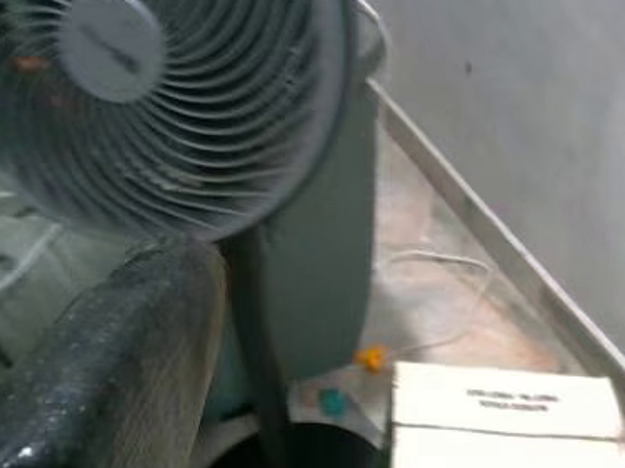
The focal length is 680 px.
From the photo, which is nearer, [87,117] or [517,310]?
[87,117]

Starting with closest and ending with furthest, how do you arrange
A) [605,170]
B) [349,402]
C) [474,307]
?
1. [605,170]
2. [349,402]
3. [474,307]

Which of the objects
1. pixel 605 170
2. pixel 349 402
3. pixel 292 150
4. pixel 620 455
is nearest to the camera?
pixel 292 150

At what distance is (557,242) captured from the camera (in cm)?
100.6

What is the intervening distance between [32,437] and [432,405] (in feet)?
2.494

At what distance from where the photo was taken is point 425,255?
3.977ft

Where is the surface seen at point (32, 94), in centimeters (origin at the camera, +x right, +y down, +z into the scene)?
(-16.4, -8.3, 41.7)

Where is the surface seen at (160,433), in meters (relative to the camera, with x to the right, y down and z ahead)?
(-0.017, 0.023, 0.078)

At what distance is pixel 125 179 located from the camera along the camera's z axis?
0.423 meters

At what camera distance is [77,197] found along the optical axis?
1.417 feet

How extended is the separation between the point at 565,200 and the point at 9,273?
0.729 metres

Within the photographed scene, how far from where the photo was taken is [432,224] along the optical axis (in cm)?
128.1

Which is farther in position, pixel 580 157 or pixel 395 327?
pixel 395 327

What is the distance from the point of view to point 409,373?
81.2 cm

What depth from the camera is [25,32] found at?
403 millimetres

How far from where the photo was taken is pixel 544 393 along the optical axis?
0.780 m

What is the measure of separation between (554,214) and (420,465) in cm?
47.2

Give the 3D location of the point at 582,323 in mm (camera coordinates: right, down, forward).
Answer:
(409, 137, 970)

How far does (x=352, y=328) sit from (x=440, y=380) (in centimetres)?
19.3

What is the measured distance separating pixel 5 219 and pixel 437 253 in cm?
72.8

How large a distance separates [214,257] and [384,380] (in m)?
0.947

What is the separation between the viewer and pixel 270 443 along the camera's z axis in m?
0.771

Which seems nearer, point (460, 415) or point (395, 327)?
point (460, 415)
